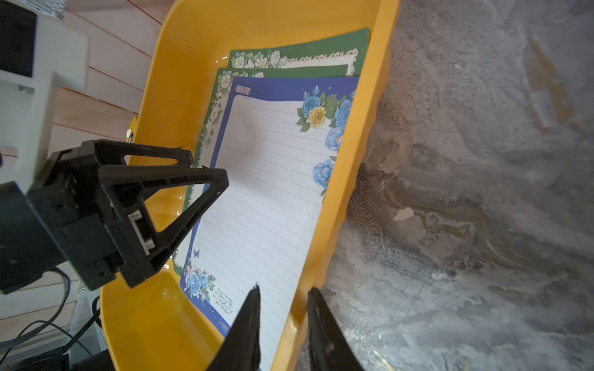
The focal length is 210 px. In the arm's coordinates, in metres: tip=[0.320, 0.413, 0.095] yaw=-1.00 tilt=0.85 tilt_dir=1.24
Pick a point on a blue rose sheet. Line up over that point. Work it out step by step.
Blue rose sheet: at (285, 117)
Going straight down, the gripper lands at: (292, 298)
Offset right in the picture ≈ -0.047 m
Offset up in the picture ≈ 0.122 m
Picture right, in the arm's axes = (cos(yaw), sin(yaw)) = (cos(-1.00), sin(-1.00)) = (0.540, -0.841)
Picture up, in the arm's axes = (-sin(yaw), cos(yaw)) = (0.841, 0.540)
Move = offset right × picture right + offset up × picture up = -0.047 × (0.540, -0.841) + 0.122 × (0.841, 0.540) = (0.077, 0.105) m
Goal = tip + move = (0.320, 0.413) + (0.077, 0.105) = (0.397, 0.518) m
Distance to move = √(0.077² + 0.105²) = 0.130 m
Lined up before moving (within 0.02 m)? 0.130 ≥ 0.02, so no
